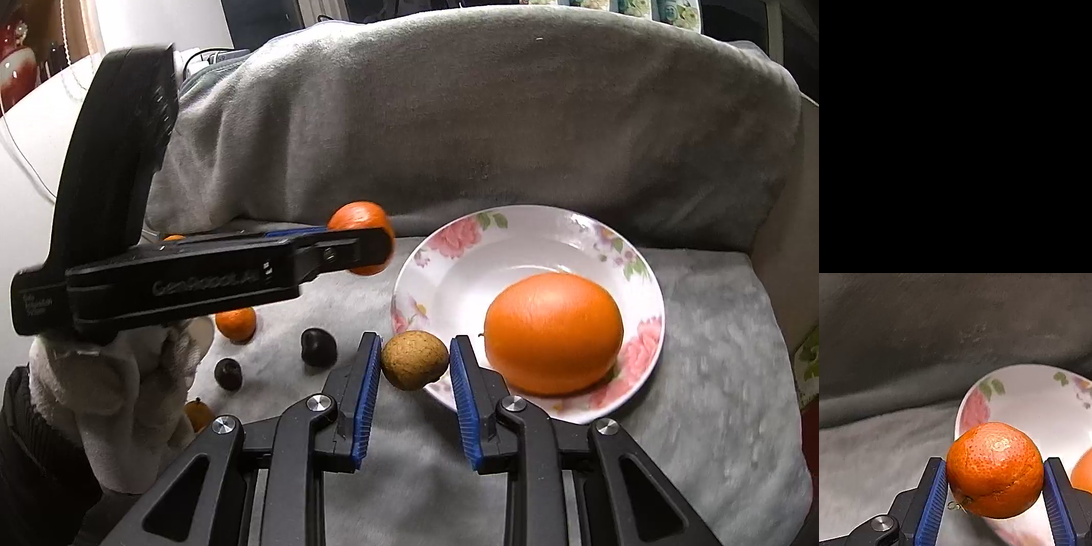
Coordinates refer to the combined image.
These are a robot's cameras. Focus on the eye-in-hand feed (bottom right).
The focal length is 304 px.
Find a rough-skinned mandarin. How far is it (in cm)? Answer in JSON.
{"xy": [995, 477], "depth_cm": 10.3}
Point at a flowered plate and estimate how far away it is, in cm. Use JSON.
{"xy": [1026, 390], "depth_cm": 25.4}
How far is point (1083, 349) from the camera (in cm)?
28.7
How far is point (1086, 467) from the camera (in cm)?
18.1
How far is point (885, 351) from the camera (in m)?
0.185
